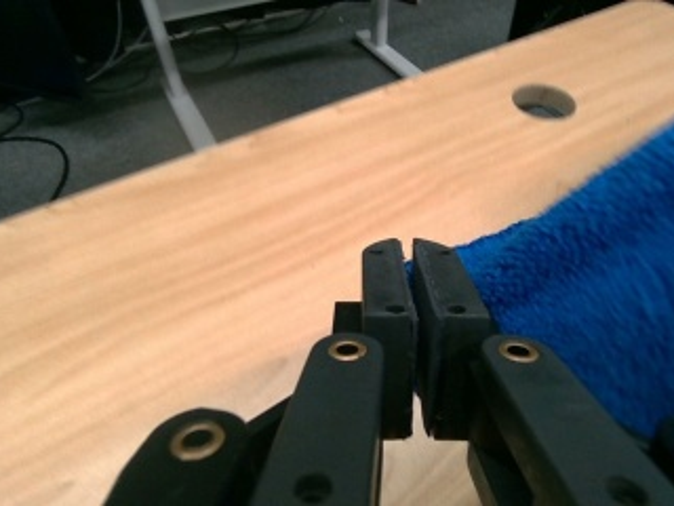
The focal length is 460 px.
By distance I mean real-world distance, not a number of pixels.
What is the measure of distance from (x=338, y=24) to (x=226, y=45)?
1.483 feet

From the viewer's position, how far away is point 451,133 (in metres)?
0.33

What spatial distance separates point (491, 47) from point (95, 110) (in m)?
1.42

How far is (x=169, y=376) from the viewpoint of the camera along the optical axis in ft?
0.72

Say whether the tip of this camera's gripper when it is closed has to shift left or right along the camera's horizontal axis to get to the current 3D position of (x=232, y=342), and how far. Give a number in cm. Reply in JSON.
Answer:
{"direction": "left", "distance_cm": 6.7}

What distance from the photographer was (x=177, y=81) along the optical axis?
1.42 meters

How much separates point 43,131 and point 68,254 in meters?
1.41

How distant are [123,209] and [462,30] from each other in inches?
73.28

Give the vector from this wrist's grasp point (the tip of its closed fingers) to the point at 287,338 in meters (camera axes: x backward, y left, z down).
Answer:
(-0.117, 0.040, 0.035)

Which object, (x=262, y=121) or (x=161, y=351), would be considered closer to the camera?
(x=161, y=351)

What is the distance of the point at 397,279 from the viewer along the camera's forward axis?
3.53 inches

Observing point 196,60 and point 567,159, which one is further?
point 196,60

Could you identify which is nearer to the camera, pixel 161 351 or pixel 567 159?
pixel 161 351

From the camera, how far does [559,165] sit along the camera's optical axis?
30.6 cm

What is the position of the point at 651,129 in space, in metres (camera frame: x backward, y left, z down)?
(-0.327, -0.235, -0.092)

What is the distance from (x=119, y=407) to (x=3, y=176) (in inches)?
54.26

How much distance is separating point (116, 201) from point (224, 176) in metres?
0.07

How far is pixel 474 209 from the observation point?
0.924 ft

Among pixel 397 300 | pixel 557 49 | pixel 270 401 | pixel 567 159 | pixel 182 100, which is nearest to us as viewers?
pixel 397 300

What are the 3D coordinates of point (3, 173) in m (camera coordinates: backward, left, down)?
(-1.297, 0.916, -0.217)

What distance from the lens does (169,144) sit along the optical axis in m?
1.36

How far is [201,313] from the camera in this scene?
0.790ft

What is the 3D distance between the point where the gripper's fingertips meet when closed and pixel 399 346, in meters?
0.04

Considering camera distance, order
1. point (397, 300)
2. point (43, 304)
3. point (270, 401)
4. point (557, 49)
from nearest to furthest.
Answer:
point (397, 300) < point (270, 401) < point (43, 304) < point (557, 49)

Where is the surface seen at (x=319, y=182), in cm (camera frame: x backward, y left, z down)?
(-30.2, 1.1, -4.6)

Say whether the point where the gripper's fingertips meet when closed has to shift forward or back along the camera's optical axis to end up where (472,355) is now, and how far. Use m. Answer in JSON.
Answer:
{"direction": "back", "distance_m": 0.036}

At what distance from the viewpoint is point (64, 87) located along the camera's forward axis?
125.1 centimetres
